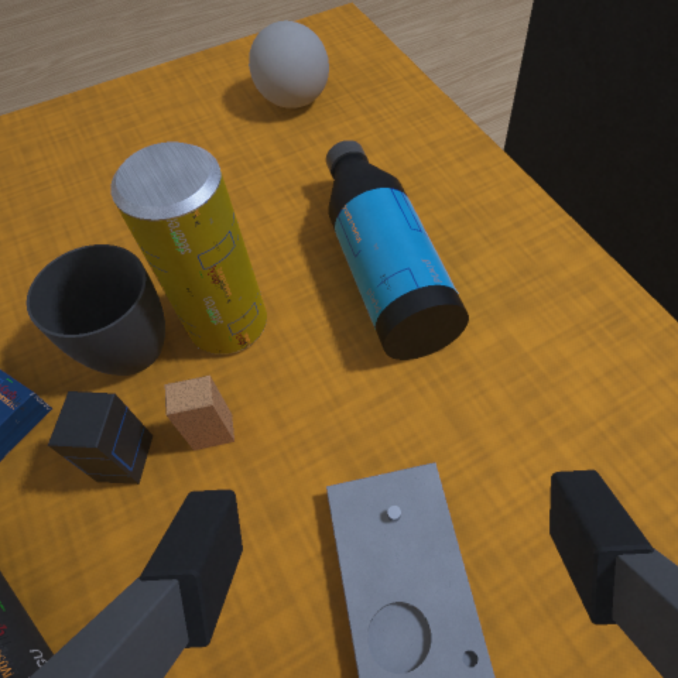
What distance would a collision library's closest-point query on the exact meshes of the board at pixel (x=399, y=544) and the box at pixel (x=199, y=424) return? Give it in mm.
66 millimeters.

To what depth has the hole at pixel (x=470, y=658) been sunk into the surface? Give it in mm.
5 millimeters.

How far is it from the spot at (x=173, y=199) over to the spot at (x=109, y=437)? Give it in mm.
127 millimeters.

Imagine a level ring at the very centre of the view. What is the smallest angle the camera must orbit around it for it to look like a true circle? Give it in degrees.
32°.

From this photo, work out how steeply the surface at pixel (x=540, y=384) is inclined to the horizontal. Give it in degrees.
0°.

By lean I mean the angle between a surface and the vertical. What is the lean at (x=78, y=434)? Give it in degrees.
90°.

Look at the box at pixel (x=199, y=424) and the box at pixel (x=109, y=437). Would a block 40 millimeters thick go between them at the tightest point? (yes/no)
No.

